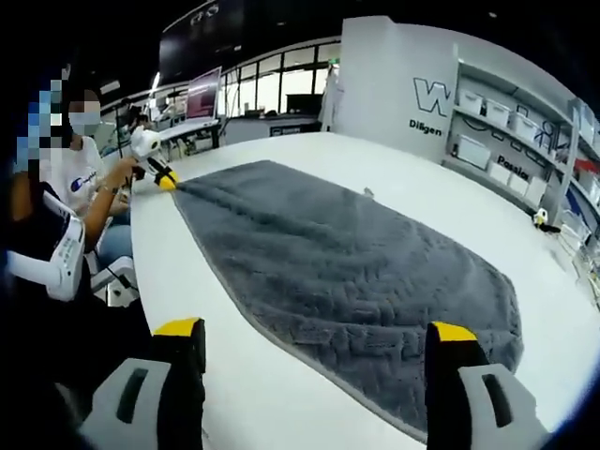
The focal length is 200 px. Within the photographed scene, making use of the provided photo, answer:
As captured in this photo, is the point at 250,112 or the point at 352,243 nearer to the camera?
the point at 352,243

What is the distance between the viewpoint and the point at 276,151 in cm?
69.7

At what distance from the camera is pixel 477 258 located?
0.864ft

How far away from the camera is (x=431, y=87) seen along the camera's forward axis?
5.467ft

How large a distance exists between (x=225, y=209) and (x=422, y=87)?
2.834 metres

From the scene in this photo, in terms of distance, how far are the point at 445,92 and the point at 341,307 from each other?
2.858 meters

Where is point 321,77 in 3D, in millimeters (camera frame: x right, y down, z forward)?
(210, -3110, 3053)

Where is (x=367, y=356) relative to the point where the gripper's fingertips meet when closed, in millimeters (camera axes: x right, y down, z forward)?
(38, 52, 17)

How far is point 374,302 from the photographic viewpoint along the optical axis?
18.8cm

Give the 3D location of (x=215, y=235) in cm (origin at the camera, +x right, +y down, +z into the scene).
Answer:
(-14.0, 0.3, 26.8)

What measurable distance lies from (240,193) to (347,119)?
2811 millimetres

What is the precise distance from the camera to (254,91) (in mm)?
4339

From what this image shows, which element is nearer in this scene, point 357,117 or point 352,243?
point 352,243

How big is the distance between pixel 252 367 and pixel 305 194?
1.049ft

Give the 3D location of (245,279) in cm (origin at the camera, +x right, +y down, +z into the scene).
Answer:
(-7.3, 5.2, 20.8)

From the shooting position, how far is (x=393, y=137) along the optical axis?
7.787ft

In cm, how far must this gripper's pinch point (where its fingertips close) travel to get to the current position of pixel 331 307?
6.0

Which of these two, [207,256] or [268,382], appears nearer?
[268,382]

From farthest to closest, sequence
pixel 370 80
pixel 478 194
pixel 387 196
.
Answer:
pixel 370 80 → pixel 478 194 → pixel 387 196

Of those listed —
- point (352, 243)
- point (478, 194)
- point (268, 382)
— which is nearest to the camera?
point (268, 382)

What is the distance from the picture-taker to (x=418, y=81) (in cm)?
172.5

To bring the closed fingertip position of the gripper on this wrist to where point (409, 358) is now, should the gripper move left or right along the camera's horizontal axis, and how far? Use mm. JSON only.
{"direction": "right", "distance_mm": 78}

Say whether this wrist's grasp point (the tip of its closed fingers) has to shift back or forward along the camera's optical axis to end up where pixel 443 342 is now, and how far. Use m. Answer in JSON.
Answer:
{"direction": "back", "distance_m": 0.061}

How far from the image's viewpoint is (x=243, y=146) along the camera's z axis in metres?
0.776

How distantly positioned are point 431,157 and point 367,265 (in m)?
2.660

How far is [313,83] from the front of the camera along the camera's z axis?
3234 mm

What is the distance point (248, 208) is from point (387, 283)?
24.8 cm
